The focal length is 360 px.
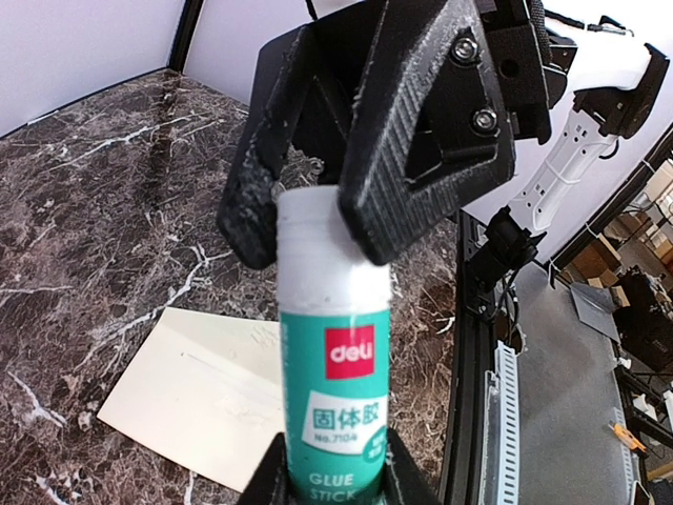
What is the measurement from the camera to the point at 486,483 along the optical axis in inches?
12.92

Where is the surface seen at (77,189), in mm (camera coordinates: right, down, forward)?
(-306, -79, 364)

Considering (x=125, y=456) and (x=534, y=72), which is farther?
(x=125, y=456)

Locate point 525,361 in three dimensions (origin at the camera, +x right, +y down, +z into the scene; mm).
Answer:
(315, 171, 501)

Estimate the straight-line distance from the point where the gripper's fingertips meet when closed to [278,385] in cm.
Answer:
24.7

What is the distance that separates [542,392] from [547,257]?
0.40 metres

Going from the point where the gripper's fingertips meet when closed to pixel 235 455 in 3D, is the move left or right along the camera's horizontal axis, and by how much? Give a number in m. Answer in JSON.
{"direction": "left", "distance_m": 0.079}

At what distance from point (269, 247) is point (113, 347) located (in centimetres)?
27.9

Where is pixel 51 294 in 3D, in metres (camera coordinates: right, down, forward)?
(-0.265, 0.038, 0.274)

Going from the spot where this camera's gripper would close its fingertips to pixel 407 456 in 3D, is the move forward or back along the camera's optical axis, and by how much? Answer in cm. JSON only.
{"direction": "back", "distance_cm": 2.1}

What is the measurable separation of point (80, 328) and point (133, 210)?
0.17 m

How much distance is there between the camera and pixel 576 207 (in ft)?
2.18

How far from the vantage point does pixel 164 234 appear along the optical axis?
0.38 meters

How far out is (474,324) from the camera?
1.677 ft

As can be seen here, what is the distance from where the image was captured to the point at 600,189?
0.62 metres

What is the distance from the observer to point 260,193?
79 mm

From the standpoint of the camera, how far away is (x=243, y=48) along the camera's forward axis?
678 mm

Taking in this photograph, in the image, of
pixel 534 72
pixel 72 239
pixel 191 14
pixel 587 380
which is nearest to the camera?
pixel 534 72

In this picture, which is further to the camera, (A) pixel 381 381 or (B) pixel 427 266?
(B) pixel 427 266

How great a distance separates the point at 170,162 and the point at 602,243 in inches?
150.25

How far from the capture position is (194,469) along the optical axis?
23.8cm

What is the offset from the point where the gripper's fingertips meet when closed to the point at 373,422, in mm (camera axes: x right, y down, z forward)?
(7, -20, -25)

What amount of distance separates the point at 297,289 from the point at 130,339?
292 millimetres

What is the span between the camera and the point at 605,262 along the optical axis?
2.88 metres

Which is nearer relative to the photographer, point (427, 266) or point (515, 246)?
point (515, 246)

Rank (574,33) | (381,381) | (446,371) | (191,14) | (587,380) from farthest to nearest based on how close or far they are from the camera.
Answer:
(191,14) > (587,380) > (446,371) > (574,33) > (381,381)

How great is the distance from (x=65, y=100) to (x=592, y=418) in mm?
1082
